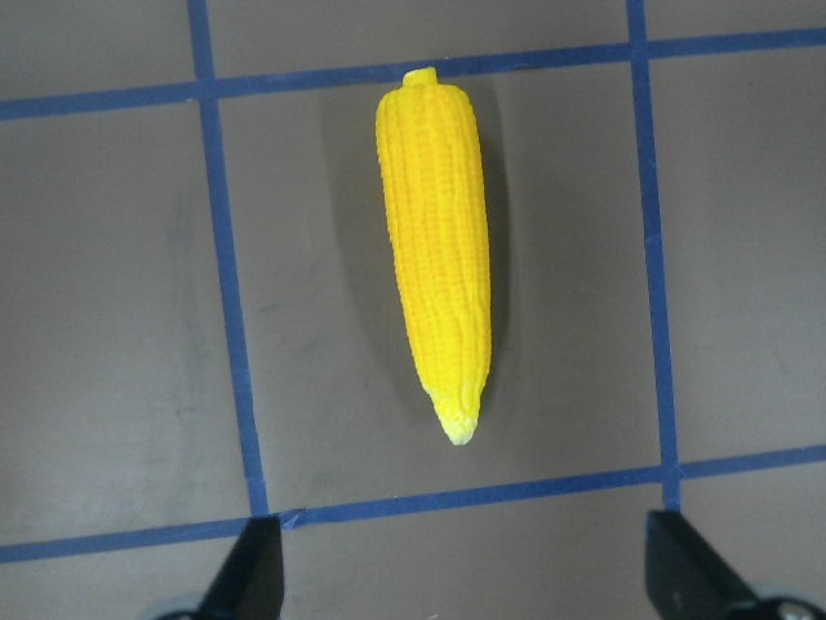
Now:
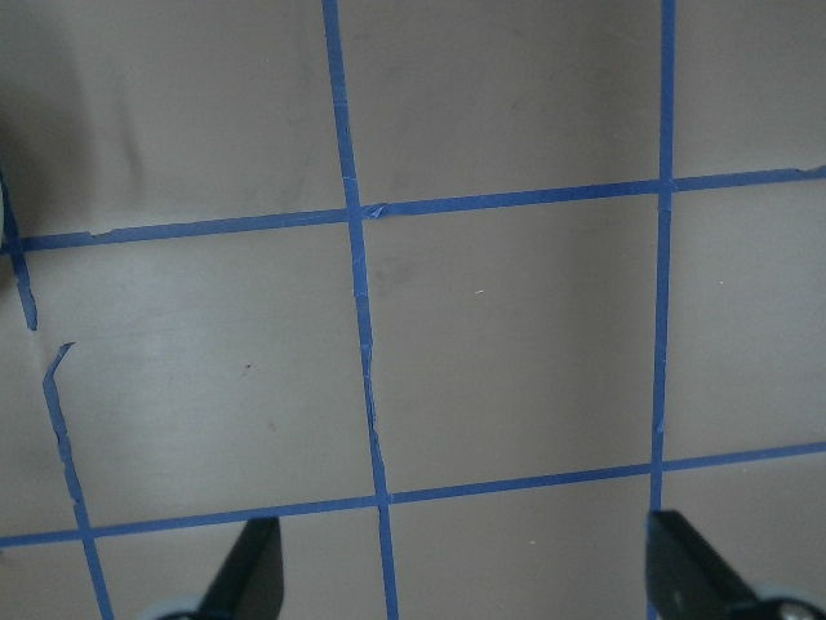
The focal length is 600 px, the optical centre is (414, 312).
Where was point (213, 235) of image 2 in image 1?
[75, 557]
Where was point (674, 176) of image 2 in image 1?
[680, 460]
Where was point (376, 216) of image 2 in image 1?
[291, 526]
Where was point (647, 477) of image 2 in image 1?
out of view
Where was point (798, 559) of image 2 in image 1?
out of view
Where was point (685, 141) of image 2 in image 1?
[691, 417]
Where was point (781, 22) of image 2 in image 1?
[798, 271]
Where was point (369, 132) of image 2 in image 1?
[280, 422]
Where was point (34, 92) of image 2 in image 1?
out of view
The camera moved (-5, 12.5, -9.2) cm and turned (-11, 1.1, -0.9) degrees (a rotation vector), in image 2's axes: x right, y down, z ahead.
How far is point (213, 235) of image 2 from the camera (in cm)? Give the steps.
In image 1: (75, 557)
Lens distortion: small
Corrected for the turn = (75, 557) rotated by (11, -1.1, 0.9) degrees = (76, 428)
Shift in y = 428 − 235 = 193 px
Pixels from centre = 428 − 312 = 116 px
Depth = (focal length × move down − pixels from centre × move ahead) / shift = (600 × 12.5 − 116 × (-9.2)) / 193 = (7500 − (-1067.2)) / 193 = 8567.2 / 193 = 44.4 cm
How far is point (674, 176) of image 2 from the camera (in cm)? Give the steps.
In image 1: (680, 460)
Lens distortion: small
Corrected for the turn = (680, 460) rotated by (11, -1.1, 0.9) degrees = (658, 345)
Shift in y = 345 − 176 = 169 px
Pixels from centre = 345 − 312 = 33 px
Depth = (focal length × move down − pixels from centre × move ahead) / shift = (600 × 12.5 − 33 × (-9.2)) / 169 = (7500 − (-303.6)) / 169 = 7803.6 / 169 = 46.2 cm
